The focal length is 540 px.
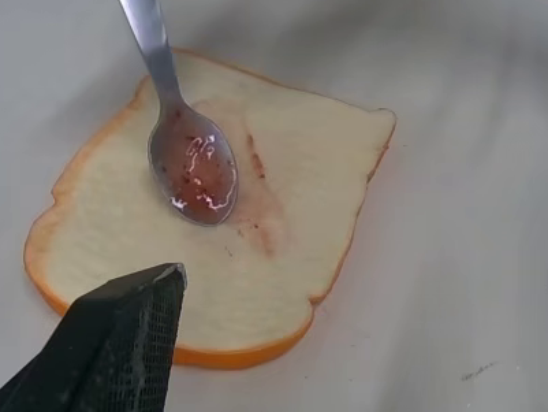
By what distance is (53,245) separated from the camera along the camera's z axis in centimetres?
20.6

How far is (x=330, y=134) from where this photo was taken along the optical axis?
9.89 inches

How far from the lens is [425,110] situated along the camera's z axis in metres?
0.291

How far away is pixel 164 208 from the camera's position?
22.0 centimetres

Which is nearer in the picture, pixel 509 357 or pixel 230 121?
pixel 509 357

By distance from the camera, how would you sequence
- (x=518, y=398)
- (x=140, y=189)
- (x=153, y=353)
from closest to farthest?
(x=153, y=353) → (x=518, y=398) → (x=140, y=189)

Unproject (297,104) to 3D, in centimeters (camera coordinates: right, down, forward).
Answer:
(1.2, -4.8, 26.3)

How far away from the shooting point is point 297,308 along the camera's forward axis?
0.193 metres

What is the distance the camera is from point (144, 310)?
8.1 centimetres

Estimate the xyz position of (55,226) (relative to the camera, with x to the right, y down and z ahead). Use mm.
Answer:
(-82, 8, 212)

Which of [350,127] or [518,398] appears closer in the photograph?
[518,398]

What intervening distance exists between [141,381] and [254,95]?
0.669ft

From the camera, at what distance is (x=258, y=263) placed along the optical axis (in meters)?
0.205

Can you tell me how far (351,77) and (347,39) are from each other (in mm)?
38

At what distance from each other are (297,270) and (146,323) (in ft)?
0.410

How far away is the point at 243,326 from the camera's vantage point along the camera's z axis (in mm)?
186

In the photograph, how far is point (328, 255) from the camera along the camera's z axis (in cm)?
21.0

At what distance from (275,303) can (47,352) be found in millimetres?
129

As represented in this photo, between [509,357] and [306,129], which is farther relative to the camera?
[306,129]

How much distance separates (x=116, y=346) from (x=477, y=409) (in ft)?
0.495

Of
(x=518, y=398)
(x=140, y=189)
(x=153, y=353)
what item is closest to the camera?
(x=153, y=353)

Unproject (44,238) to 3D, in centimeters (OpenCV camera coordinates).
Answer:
(-8.5, 1.3, 20.8)
